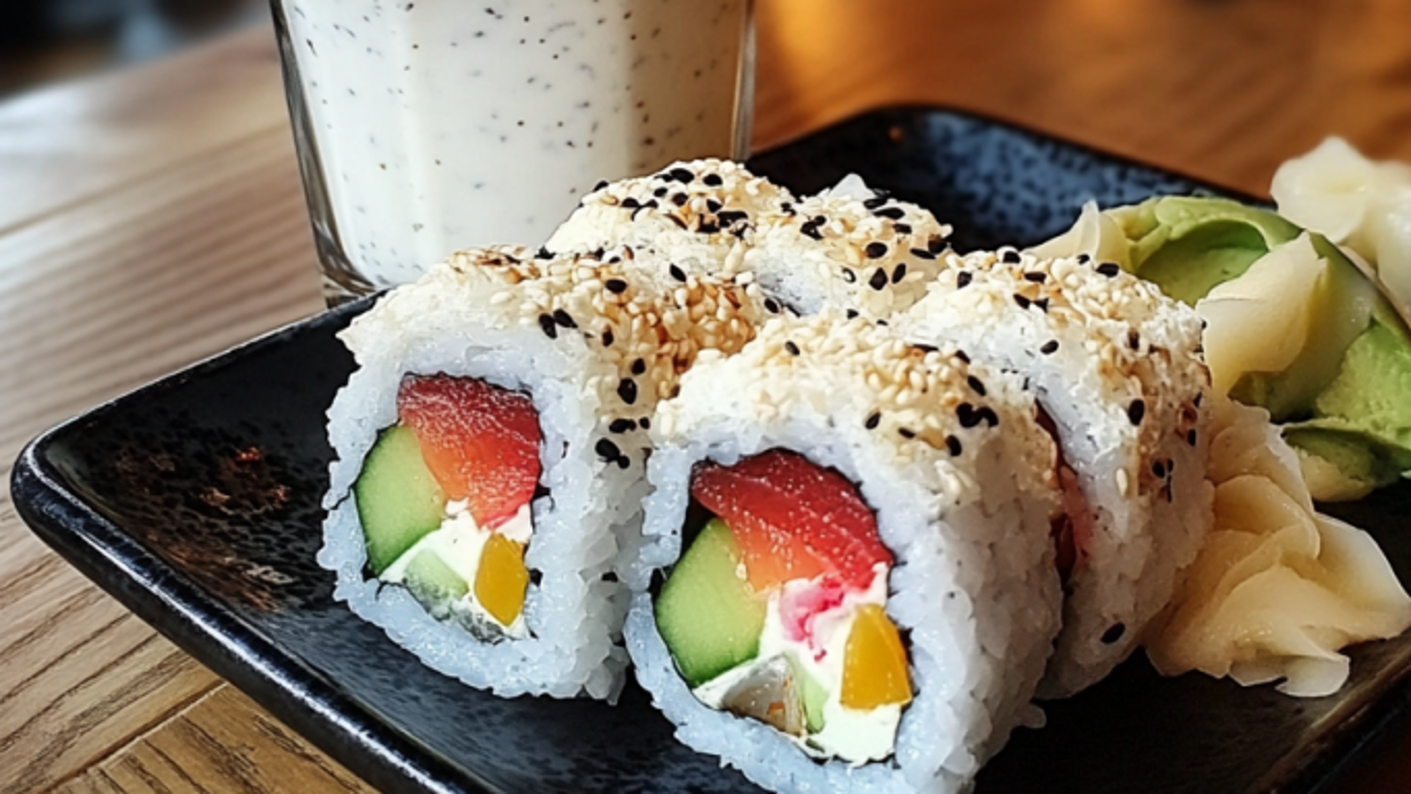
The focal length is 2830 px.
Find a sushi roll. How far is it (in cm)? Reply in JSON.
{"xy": [846, 569], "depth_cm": 28.0}
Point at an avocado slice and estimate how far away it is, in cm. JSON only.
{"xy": [1339, 359], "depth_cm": 33.9}
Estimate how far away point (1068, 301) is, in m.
0.302
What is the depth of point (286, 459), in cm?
33.3
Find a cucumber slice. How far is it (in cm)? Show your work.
Position in the image: (709, 608)
Edge pixels: (707, 681), (715, 517)
Span in pixels = √((715 − 707)² + (681 − 517)²) = 164 px
True span ≈ 1.7 cm
Distance from the camera = focal length × true span / span in pixels = 2830 × 1.7 / 164 = 29.3 cm
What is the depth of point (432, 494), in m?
0.302
